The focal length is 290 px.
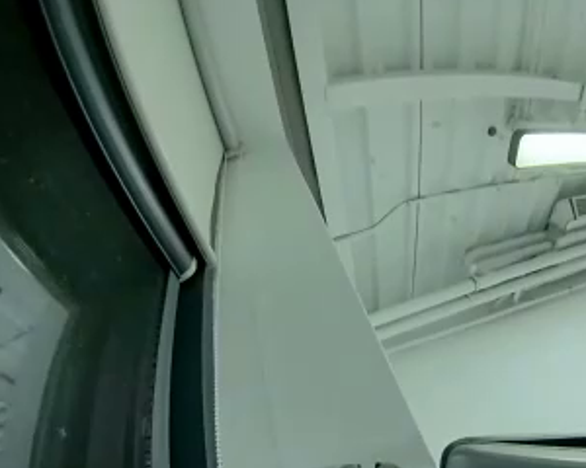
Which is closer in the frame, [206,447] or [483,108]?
[206,447]

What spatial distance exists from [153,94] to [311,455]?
22.04 inches

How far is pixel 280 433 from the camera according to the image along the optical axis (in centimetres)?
30.0

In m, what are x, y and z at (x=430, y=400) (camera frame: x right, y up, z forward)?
(0.925, -1.134, 1.645)

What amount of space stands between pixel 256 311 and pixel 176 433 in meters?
0.22

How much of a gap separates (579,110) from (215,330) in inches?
87.32

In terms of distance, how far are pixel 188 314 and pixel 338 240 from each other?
49.03 inches

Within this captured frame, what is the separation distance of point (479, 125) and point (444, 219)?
2.136 feet

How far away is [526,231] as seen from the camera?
2001 mm

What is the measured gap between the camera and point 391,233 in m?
1.89

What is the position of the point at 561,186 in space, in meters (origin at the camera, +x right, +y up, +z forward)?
(2.006, 0.524, 1.756)

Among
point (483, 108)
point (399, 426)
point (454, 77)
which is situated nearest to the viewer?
point (399, 426)

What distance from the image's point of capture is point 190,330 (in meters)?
0.41

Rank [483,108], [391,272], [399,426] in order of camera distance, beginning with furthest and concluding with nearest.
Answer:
[391,272]
[483,108]
[399,426]

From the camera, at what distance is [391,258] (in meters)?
2.02

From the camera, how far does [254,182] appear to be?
88.0 cm

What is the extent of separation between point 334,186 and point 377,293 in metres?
1.11

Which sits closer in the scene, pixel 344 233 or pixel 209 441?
pixel 209 441

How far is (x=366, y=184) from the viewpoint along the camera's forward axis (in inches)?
66.53

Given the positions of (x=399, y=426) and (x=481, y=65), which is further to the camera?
(x=481, y=65)

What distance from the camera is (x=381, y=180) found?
168.5 cm

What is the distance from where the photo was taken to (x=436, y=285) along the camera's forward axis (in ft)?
7.29

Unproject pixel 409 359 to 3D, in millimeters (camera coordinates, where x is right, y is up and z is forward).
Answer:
(849, -923, 1929)
